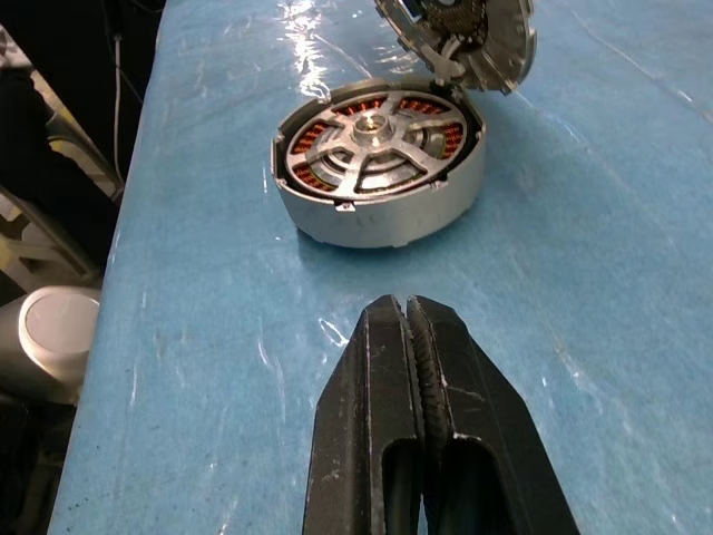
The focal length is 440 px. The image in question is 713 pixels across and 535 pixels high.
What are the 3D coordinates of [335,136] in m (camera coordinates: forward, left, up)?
(0.199, 0.008, 0.061)

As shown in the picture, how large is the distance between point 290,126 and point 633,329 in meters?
0.162

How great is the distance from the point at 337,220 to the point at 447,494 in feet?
0.402

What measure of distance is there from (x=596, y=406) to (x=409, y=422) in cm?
10.2

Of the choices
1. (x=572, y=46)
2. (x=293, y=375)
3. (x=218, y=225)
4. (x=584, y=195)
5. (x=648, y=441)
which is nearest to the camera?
(x=648, y=441)

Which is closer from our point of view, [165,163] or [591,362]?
[591,362]

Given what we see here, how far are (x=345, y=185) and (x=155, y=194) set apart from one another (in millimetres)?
134

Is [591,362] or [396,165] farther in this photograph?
[396,165]

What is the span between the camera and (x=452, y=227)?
19.3 cm

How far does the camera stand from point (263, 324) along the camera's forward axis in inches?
7.14

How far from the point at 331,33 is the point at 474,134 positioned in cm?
22.0

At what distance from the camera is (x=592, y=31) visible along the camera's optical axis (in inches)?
10.87

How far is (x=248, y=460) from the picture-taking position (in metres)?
0.148

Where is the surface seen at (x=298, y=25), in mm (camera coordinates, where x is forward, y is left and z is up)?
(369, 47, 208)

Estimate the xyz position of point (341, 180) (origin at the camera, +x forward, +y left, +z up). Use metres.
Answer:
(0.180, 0.005, 0.037)

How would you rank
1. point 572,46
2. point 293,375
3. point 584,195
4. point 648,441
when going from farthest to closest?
1. point 572,46
2. point 584,195
3. point 293,375
4. point 648,441

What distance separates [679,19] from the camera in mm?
268

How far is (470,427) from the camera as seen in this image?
61 mm

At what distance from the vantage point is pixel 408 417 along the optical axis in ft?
0.204

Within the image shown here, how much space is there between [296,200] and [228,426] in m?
0.088

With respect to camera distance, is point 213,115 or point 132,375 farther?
point 213,115

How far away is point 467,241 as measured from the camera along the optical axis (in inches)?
7.37

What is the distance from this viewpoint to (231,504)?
0.140 m
